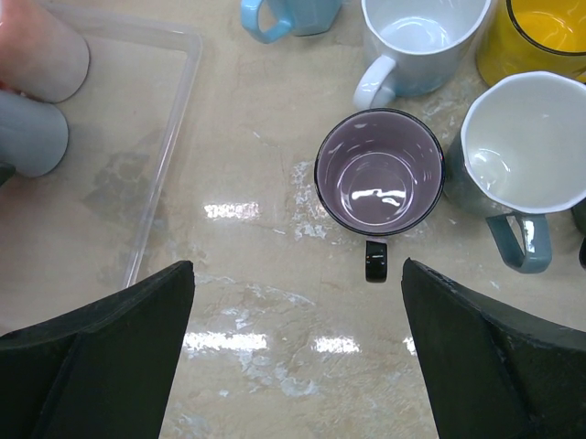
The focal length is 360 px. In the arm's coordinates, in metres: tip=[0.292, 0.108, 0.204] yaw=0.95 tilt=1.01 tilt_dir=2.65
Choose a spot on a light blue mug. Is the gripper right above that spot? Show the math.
Light blue mug: at (299, 17)
Going straight down, the gripper lands at: (340, 269)
Offset right in the image ≈ -0.027 m
Offset up in the image ≈ 0.216 m
Image right, in the arm's axes = (cos(yaw), sin(yaw)) = (cos(0.95), sin(0.95)) = (0.582, 0.813)
Image up, in the arm's axes = (-sin(yaw), cos(yaw)) = (-0.813, 0.582)
Move = offset right * image right + offset up * image up = -0.027 * (0.582, 0.813) + 0.216 * (-0.813, 0.582) = (-0.191, 0.104) m
New position = tip + move = (0.292, 0.108) + (-0.191, 0.104) = (0.101, 0.212) m
Distance to move = sqrt((-0.191)^2 + 0.104^2) = 0.217 m
Lined up (within 0.02 m)? 0.217 >= 0.02, so no
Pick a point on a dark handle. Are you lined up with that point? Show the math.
Dark handle: at (375, 249)
Going straight down, the gripper lands at: (340, 269)
Offset right in the image ≈ 0.032 m
Offset up in the image ≈ 0.013 m
Image right, in the arm's axes = (cos(yaw), sin(yaw)) = (cos(0.95), sin(0.95)) = (0.582, 0.813)
Image up, in the arm's axes = (-sin(yaw), cos(yaw)) = (-0.813, 0.582)
Move = offset right * image right + offset up * image up = 0.032 * (0.582, 0.813) + 0.013 * (-0.813, 0.582) = (0.008, 0.034) m
New position = tip + move = (0.292, 0.108) + (0.008, 0.034) = (0.300, 0.142) m
Distance to move = sqrt(0.008^2 + 0.034^2) = 0.035 m
Lined up (within 0.02 m)? 0.035 >= 0.02, so no
